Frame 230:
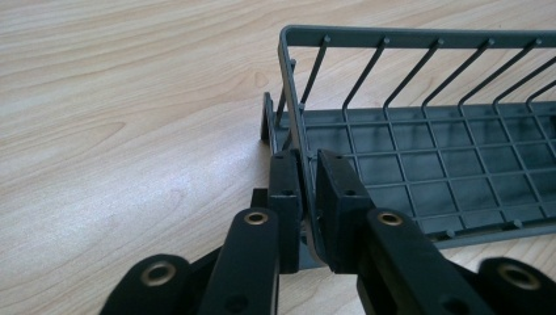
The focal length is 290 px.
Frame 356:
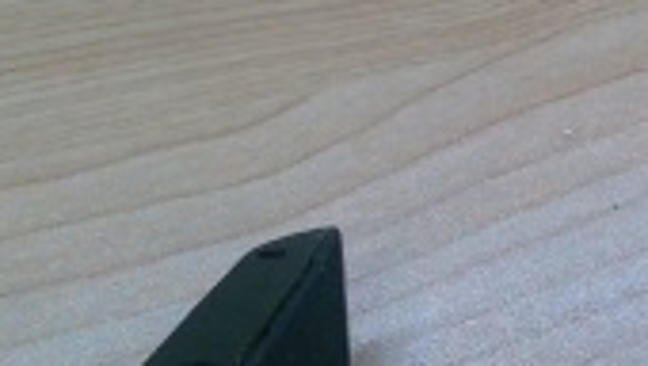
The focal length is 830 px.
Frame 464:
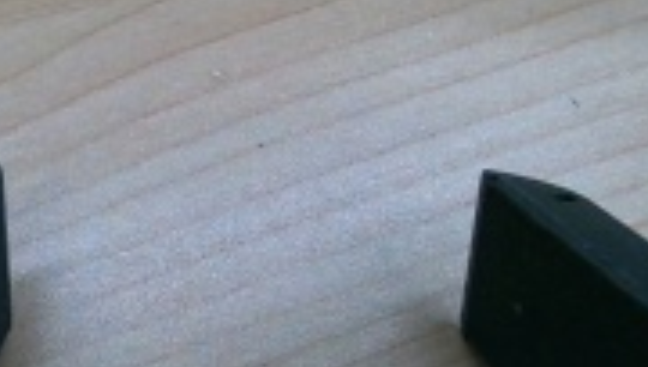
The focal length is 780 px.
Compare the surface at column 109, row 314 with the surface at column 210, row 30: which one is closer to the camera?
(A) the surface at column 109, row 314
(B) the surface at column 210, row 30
A

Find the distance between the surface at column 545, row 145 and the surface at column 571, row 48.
0.022 metres

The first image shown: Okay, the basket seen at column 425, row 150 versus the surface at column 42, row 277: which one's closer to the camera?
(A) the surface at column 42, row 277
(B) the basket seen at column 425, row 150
A

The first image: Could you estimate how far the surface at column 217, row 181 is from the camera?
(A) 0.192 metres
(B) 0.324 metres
A

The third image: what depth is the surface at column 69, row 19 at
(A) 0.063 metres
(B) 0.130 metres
B

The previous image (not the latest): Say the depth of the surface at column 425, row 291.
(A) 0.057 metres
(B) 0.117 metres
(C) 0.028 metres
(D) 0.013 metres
B

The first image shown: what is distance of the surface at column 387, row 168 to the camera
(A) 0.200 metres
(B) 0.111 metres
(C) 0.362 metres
A

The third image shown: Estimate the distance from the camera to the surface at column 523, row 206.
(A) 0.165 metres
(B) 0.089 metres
B

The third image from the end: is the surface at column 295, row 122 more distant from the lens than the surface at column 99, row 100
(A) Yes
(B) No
B

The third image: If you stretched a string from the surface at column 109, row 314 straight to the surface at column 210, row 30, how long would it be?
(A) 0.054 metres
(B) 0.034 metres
A

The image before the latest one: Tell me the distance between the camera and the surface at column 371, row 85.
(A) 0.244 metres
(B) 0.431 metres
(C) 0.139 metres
C

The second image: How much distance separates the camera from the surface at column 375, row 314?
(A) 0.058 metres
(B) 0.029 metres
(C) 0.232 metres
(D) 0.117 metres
D

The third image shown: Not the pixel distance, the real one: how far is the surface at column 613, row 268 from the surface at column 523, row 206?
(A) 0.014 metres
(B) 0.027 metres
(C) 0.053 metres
A

